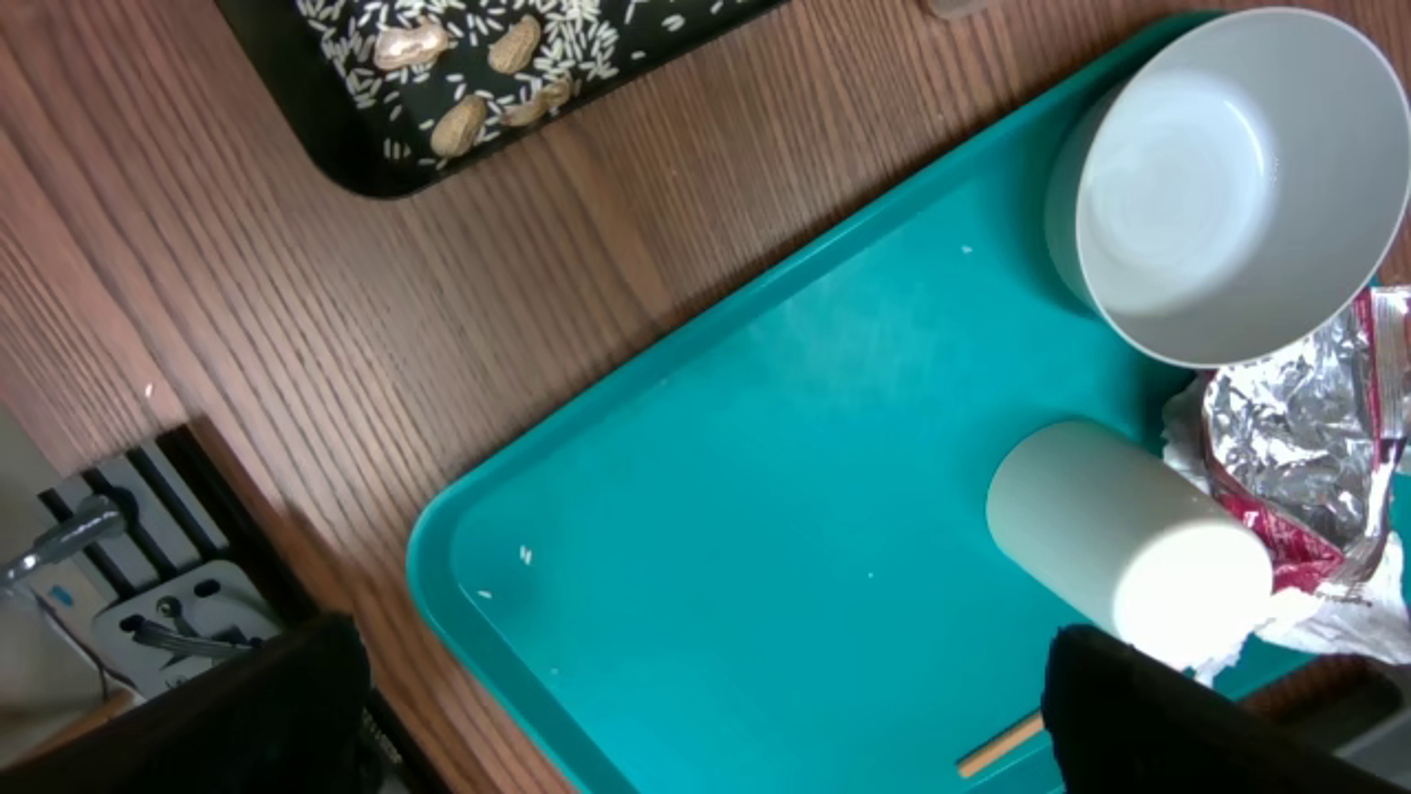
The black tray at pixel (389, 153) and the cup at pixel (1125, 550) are 30.2 cm apart.
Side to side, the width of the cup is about 6.2 cm.
